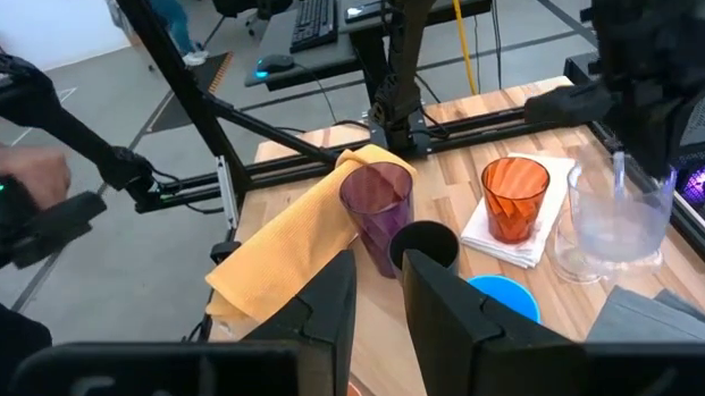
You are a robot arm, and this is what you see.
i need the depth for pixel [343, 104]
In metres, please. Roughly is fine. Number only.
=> 2.76
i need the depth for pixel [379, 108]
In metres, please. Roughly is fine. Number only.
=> 0.71
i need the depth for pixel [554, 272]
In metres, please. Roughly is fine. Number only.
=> 0.53
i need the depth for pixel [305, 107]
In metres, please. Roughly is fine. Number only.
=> 2.85
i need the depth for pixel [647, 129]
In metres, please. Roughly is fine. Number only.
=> 0.28
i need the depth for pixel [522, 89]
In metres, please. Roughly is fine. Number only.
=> 0.87
